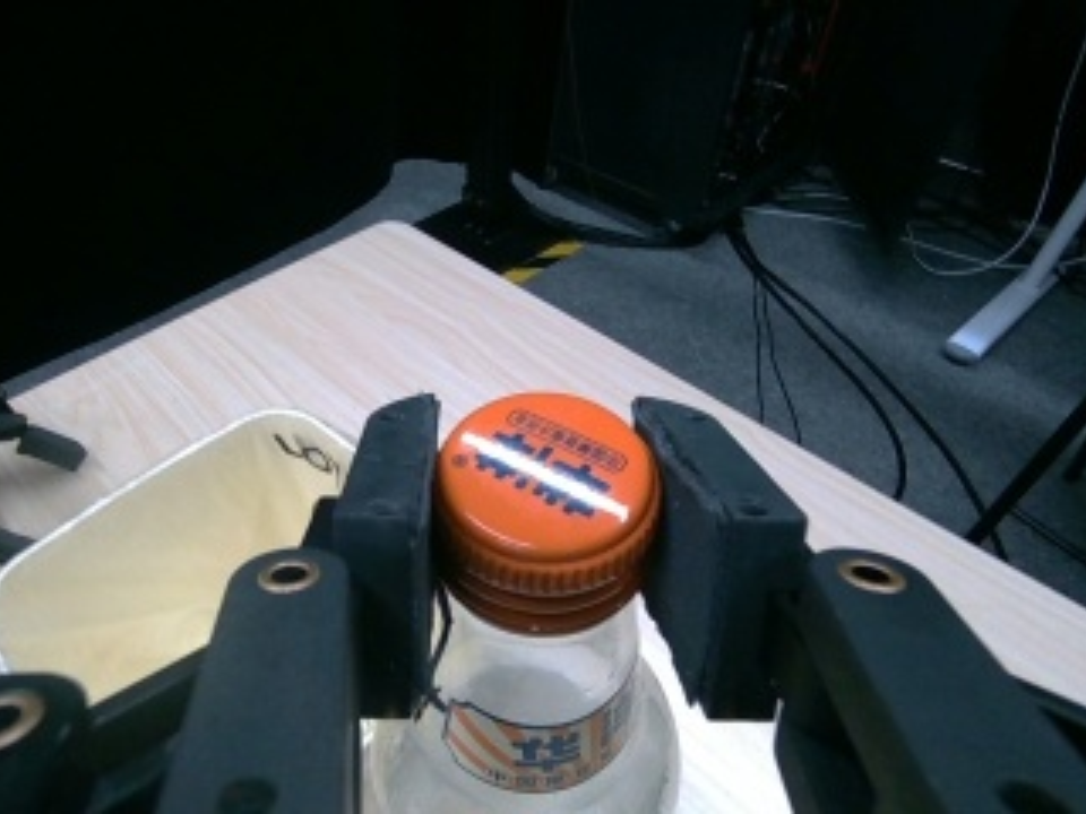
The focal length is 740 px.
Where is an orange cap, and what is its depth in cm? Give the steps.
Pixel: (548, 493)
Opposite edges: (548, 395), (548, 632)
Size in the image = 632 - 395 = 237 px
Actual size: about 3.0 cm
Distance = focal length * actual size / size in the image = 740 * 3.0 / 237 = 9.4 cm
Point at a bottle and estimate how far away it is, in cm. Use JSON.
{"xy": [544, 730], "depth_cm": 9.5}
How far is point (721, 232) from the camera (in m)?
1.900
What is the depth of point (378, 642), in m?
0.077
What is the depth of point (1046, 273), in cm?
164.4
